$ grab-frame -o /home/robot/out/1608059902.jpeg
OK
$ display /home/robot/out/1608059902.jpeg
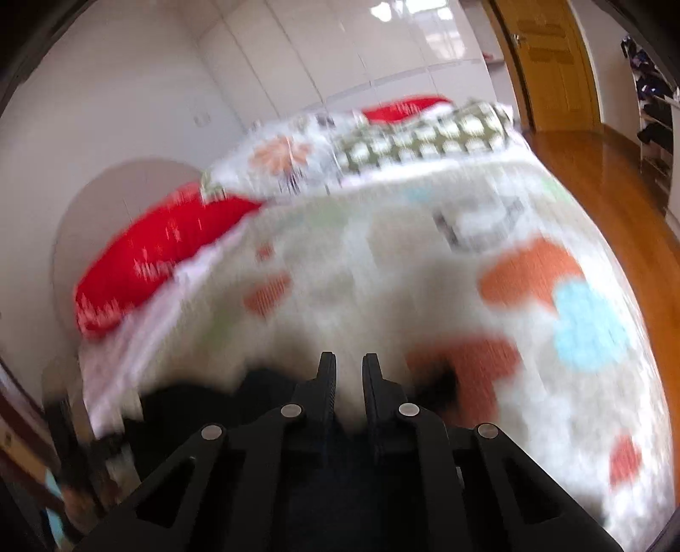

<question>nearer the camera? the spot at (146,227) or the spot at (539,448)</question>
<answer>The spot at (539,448) is nearer.</answer>
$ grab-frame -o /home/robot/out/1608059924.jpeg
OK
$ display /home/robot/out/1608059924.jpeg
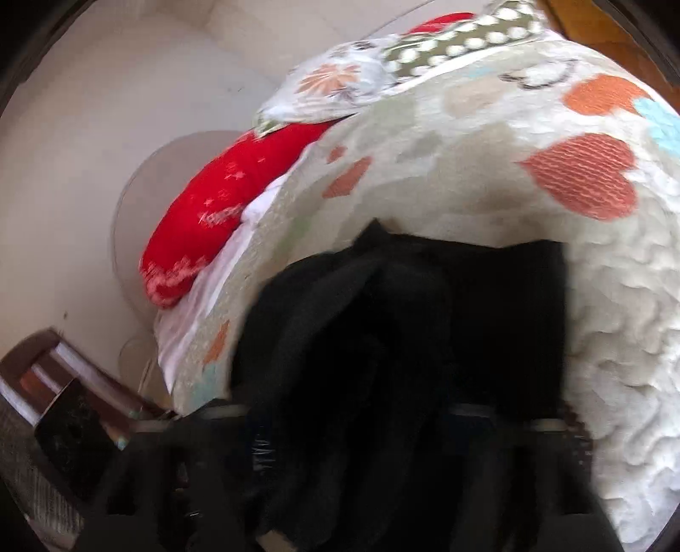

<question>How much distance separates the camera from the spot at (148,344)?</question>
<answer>It's about 118.4 cm away.</answer>
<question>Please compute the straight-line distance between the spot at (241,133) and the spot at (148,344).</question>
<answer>Best guess: 163.1 cm.</answer>
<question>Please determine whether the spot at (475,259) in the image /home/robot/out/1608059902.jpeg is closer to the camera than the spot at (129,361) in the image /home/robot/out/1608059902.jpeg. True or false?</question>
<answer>true</answer>
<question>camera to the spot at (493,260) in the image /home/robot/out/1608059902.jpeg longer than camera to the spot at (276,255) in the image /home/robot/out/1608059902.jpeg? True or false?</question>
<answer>false</answer>
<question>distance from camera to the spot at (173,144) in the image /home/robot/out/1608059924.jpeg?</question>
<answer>About 128.9 cm from the camera.</answer>
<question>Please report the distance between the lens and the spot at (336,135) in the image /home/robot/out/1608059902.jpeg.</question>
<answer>About 64.5 cm from the camera.</answer>
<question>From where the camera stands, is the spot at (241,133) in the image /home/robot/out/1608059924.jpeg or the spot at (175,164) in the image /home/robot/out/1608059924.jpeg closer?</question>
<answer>The spot at (175,164) in the image /home/robot/out/1608059924.jpeg is nearer the lens.</answer>
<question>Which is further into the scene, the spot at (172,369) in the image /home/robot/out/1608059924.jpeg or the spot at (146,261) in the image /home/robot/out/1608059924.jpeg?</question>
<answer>That would be the spot at (146,261) in the image /home/robot/out/1608059924.jpeg.</answer>
